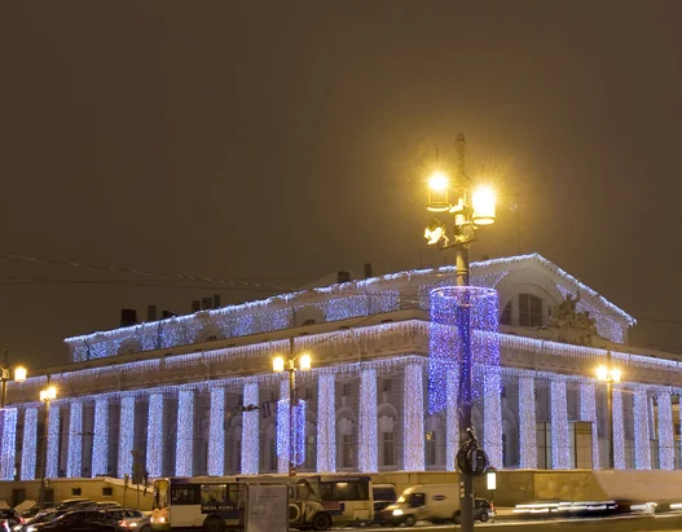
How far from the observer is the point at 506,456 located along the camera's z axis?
70.7 metres

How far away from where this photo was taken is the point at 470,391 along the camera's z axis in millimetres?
20882

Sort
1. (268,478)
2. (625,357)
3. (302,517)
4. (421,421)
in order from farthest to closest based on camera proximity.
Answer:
(625,357)
(421,421)
(268,478)
(302,517)

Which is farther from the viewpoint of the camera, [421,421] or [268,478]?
[421,421]

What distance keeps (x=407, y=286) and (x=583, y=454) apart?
595 inches

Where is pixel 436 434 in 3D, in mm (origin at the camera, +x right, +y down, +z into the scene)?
(5522, 9699, 65018)

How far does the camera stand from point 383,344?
63.9 meters

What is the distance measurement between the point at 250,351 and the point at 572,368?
2093 centimetres

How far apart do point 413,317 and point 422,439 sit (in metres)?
6.71

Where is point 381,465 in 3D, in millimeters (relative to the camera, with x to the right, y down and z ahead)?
(2354, 11688, 66203)

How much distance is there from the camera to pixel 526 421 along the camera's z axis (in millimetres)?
69190

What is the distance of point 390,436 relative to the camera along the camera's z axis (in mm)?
66744

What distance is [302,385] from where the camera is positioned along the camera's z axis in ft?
239

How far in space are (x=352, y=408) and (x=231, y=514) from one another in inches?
989

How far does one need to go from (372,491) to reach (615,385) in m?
33.7

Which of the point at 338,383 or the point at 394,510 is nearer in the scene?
the point at 394,510

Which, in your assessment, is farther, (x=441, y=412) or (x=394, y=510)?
(x=441, y=412)

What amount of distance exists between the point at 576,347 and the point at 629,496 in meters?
22.0

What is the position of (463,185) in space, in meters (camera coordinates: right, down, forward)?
(2.35, -1.54, 21.55)

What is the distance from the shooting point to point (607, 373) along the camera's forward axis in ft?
186

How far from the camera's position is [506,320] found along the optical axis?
239 ft

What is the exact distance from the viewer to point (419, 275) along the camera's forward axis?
227 ft

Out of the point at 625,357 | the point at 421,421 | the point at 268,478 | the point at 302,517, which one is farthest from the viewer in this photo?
the point at 625,357
